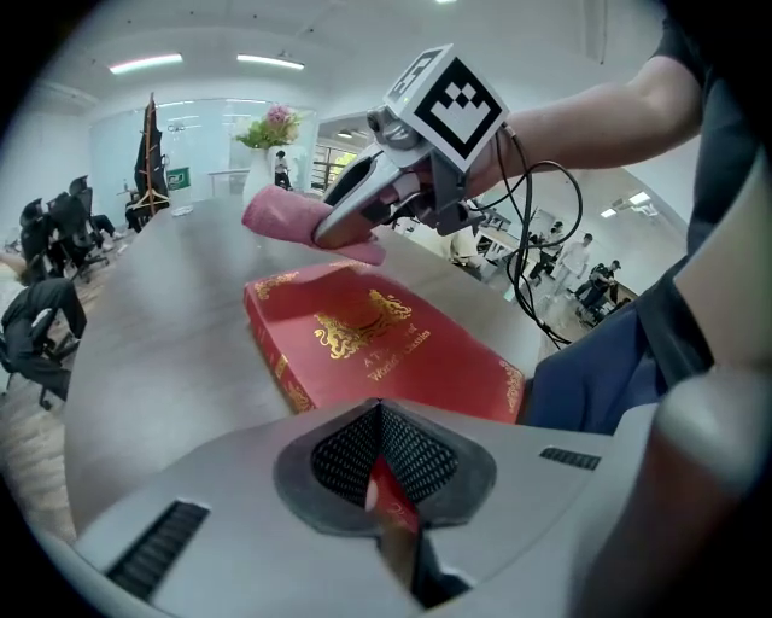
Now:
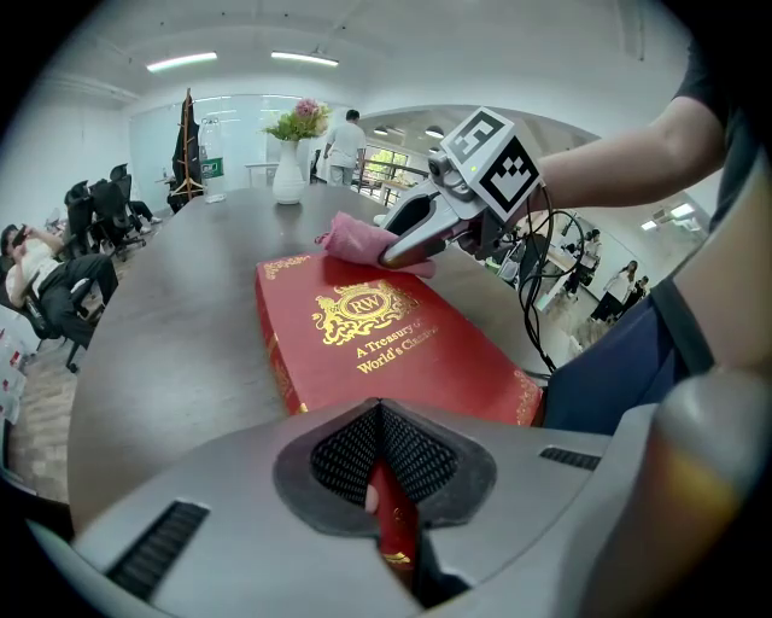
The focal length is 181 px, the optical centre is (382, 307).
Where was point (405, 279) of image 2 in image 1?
[392, 287]
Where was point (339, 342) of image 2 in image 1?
[346, 355]
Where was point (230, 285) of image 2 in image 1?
[214, 306]
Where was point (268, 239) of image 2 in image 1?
[245, 253]
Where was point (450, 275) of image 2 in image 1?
[431, 280]
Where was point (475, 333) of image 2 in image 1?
[462, 332]
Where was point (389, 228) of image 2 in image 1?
moved
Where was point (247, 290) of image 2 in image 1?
[233, 309]
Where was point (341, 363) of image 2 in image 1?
[352, 375]
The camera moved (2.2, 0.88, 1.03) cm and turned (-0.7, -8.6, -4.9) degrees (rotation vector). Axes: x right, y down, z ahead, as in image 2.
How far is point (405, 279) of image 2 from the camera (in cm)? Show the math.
Match in image 1: (392, 287)
Lens distortion: small
With the camera's turn undone = (392, 287) rotated by (0.7, 8.6, 4.9) degrees = (422, 286)
Parallax in x = 422 − 405 = 17 px
Pixels from centre = 422 − 382 = 40 px
Depth = (focal length × move right − pixels from centre × move ahead) / parallax = (181 × 2.2 − 40 × 1.03) / 17 = (398.2 − 41.2) / 17 = 357 / 17 = 21.0 cm
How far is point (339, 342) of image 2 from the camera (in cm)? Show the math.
Match in image 1: (346, 355)
Lens distortion: small
With the camera's turn undone = (346, 355) rotated by (0.7, 8.6, 4.9) degrees = (370, 350)
Parallax in x = 370 − 339 = 31 px
Pixels from centre = 370 − 382 = -12 px
Depth = (focal length × move right − pixels from centre × move ahead) / parallax = (181 × 2.2 − (-12) × 1.03) / 31 = (398.2 − (-12.36)) / 31 = 410.56 / 31 = 13.2 cm
